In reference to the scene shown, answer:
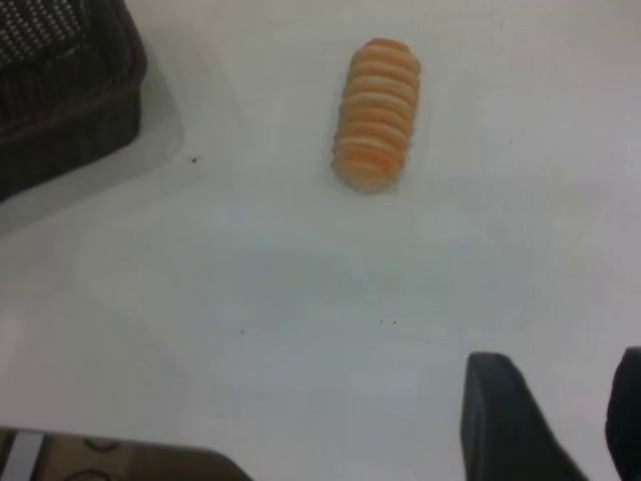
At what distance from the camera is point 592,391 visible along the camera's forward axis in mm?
415

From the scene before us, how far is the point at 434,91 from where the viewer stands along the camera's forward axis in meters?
0.55

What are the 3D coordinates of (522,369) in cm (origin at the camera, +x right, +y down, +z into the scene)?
(14.4, 8.6, 42.7)

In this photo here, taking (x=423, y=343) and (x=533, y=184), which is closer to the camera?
(x=423, y=343)

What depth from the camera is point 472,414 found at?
11.7 centimetres

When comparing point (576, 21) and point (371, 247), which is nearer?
point (371, 247)

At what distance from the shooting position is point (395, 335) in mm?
447

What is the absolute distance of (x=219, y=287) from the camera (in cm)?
48.0

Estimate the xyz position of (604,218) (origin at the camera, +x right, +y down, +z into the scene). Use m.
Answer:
(0.222, -0.021, 0.473)

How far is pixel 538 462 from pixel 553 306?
385 millimetres

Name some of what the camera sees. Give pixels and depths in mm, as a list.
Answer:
- loaf [376, 112]: 496 mm

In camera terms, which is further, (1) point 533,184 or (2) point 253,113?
(2) point 253,113

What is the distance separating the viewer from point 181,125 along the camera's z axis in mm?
560

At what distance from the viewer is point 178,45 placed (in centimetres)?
60.6

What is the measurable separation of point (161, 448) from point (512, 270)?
0.28 metres

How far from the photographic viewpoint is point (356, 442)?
0.42 meters

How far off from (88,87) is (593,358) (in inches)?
18.56

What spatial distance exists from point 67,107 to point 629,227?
1.428 feet
